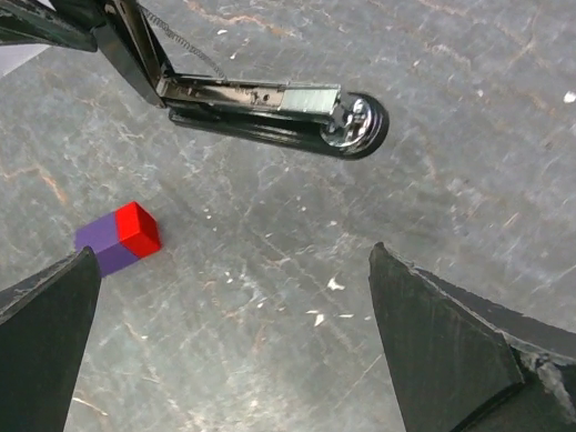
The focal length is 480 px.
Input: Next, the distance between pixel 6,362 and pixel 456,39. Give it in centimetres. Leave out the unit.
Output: 40.1
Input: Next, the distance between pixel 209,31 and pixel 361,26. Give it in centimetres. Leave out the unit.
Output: 16.8
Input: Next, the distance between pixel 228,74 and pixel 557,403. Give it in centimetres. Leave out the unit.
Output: 43.4
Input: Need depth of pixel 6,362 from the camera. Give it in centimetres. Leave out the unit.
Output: 8.5
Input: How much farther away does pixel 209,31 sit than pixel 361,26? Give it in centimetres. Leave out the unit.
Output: 6.8
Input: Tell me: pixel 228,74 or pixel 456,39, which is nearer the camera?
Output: pixel 456,39
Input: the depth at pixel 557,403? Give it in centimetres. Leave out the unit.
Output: 6.7
